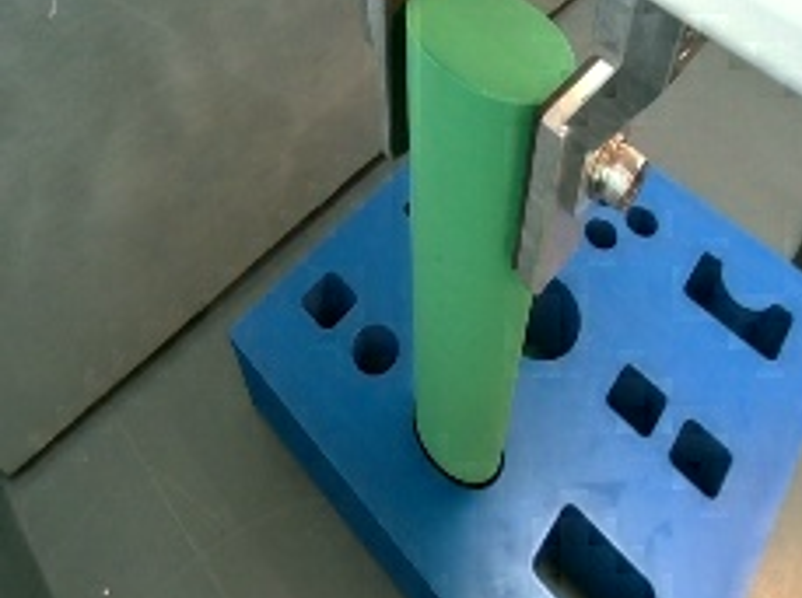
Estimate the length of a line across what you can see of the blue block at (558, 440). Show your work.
True size ~ 23.8 cm
Edge pixels: (403, 585), (764, 249)
Size in the image = sqrt((764 - 403)**2 + (585 - 249)**2) = 493 px
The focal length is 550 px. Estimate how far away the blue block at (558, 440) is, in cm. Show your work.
Depth = focal length * true size / size in the image = 550 * 23.8 / 493 = 26.6 cm
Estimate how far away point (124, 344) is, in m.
0.30
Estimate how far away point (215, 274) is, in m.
0.33
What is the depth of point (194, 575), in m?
0.26
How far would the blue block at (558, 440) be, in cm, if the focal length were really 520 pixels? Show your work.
Depth = focal length * true size / size in the image = 520 * 23.8 / 493 = 25.1 cm
